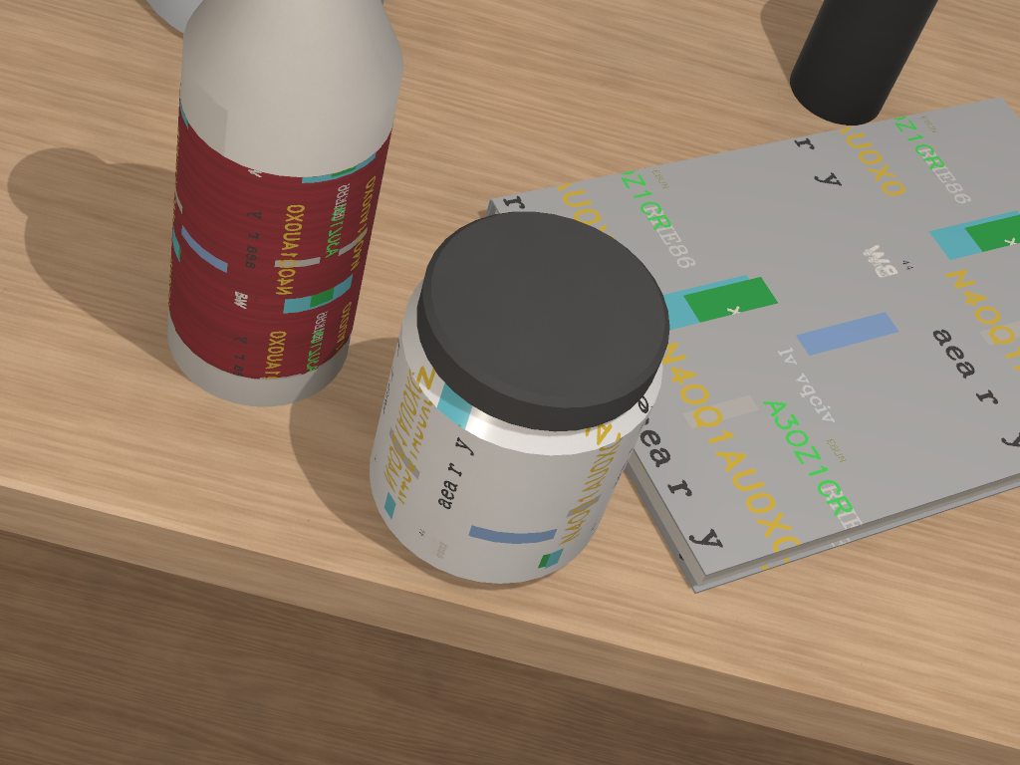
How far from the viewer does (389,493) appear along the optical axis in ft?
1.594

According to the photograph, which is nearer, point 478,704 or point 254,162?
point 254,162

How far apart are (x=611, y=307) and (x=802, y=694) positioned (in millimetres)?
144

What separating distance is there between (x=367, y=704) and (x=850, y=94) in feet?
2.136

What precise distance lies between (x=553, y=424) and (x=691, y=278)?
0.537 feet

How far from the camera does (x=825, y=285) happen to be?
0.589 meters

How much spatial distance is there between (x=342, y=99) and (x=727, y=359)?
19.2 centimetres

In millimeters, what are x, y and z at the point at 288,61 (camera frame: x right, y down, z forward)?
(-57, -83, 415)

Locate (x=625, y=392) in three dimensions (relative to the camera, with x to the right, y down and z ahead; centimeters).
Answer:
(3.1, 0.3, 43.2)

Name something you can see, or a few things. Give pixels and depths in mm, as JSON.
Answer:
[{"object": "book", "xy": [823, 332], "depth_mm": 575}]

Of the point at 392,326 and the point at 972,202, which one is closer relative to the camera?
the point at 392,326

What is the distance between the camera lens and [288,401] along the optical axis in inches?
20.57

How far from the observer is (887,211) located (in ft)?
2.035

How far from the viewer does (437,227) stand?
22.99 inches

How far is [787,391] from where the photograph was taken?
554 millimetres

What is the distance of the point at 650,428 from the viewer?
1.746 feet

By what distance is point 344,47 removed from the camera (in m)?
0.418

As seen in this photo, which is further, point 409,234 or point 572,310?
point 409,234
